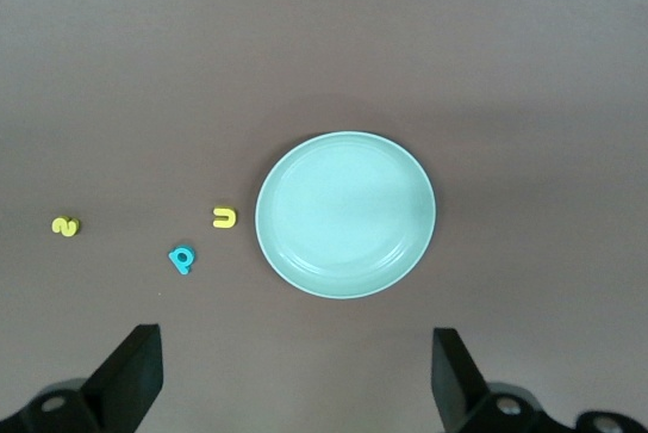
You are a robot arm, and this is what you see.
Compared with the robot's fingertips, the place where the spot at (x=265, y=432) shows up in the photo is lower.
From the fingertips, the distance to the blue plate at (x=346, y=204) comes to 36.2 cm.
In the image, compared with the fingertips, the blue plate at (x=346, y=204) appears higher.
